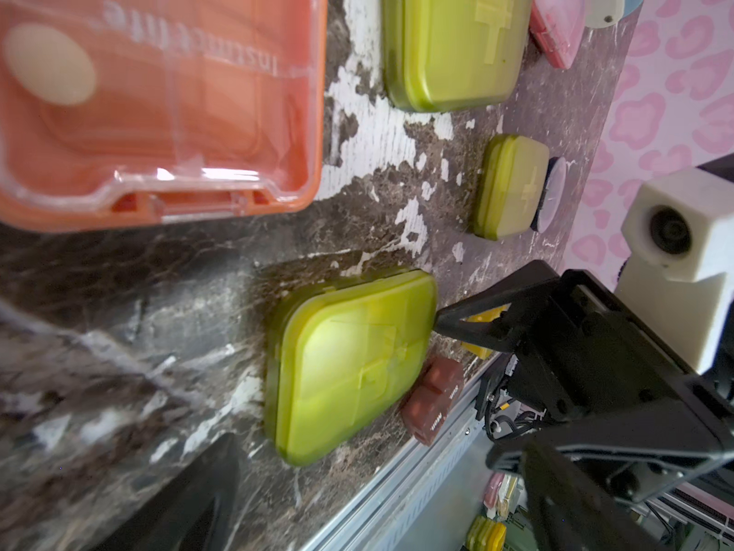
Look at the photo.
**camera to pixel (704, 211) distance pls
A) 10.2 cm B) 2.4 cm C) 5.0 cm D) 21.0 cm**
A)

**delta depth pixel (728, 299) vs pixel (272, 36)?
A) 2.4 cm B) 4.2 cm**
B)

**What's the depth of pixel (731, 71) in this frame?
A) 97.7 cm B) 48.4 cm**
B)

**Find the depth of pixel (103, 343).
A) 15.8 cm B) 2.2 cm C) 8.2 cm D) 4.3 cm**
C)

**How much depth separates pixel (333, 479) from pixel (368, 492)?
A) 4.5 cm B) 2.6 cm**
A)

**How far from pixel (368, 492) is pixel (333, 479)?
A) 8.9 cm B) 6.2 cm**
B)

